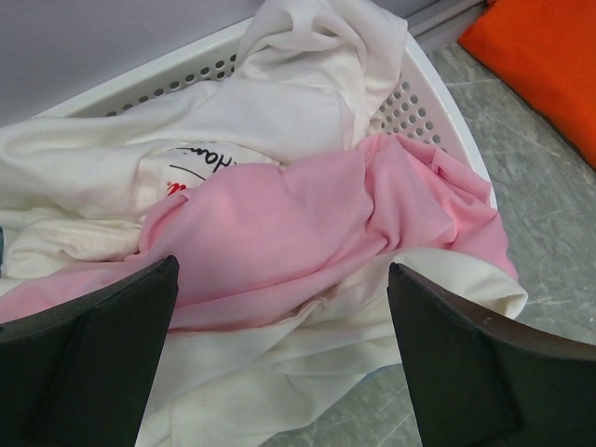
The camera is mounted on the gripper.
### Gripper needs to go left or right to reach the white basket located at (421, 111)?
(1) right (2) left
(1) right

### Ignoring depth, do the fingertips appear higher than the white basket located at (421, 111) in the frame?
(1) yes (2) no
(2) no

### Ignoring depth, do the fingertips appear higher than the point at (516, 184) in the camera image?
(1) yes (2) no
(2) no

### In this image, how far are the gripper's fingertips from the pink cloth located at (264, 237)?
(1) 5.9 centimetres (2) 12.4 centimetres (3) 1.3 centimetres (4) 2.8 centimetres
(4) 2.8 centimetres

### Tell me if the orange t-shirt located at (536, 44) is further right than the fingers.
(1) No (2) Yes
(2) Yes

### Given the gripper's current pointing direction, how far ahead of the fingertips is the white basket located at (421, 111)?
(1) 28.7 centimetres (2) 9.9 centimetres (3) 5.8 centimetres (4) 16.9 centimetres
(4) 16.9 centimetres

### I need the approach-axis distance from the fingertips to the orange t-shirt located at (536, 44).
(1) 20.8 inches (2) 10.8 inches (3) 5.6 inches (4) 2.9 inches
(2) 10.8 inches

